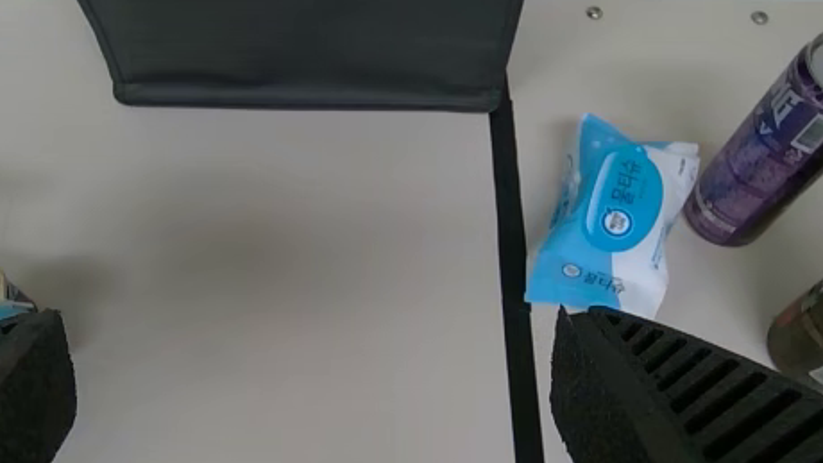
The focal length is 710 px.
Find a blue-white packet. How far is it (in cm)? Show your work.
Location: (625, 190)
Edge pixels: (557, 207), (664, 237)
Apparent size = √((664 - 557)² + (237 - 207)²) = 111 px
Actual size ≈ 7.2 cm
Distance from the camera = focal length · actual size / apparent size = 710 · 7.2 / 111 = 46.1 cm
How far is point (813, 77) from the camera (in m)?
0.37
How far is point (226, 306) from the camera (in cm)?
47.2
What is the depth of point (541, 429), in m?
0.44
